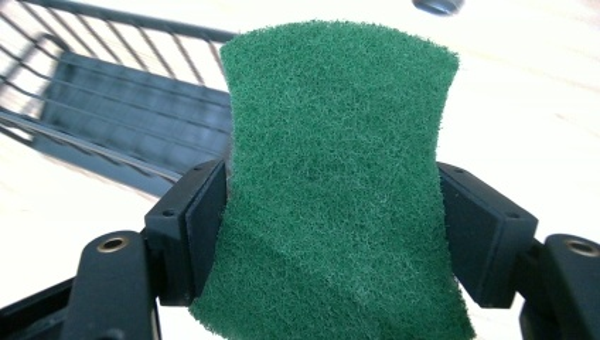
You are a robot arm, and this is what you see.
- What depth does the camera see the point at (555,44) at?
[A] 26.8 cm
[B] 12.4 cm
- A
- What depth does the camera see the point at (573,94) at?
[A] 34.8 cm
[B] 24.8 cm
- B
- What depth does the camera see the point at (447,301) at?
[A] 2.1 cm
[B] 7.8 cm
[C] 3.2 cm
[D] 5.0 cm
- B
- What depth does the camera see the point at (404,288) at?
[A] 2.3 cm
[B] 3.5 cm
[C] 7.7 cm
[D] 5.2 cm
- C
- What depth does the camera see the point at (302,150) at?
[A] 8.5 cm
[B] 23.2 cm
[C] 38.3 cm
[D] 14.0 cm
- A
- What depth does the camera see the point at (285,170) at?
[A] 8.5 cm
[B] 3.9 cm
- A
